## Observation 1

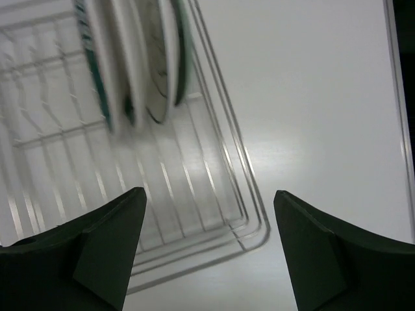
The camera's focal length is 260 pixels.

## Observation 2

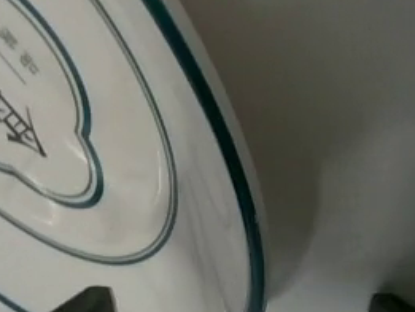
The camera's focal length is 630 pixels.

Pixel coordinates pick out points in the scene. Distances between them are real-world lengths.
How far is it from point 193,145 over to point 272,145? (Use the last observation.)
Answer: 2.2 cm
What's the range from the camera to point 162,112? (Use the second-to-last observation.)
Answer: 38.3 cm
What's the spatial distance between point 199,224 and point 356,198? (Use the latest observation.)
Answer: 5.0 cm
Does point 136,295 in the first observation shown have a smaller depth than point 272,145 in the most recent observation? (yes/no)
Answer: no
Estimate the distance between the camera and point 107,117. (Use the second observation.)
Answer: 15.6 cm
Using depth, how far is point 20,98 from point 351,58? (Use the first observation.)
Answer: 51.4 cm
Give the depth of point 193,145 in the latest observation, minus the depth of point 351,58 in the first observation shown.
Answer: -26.6 cm
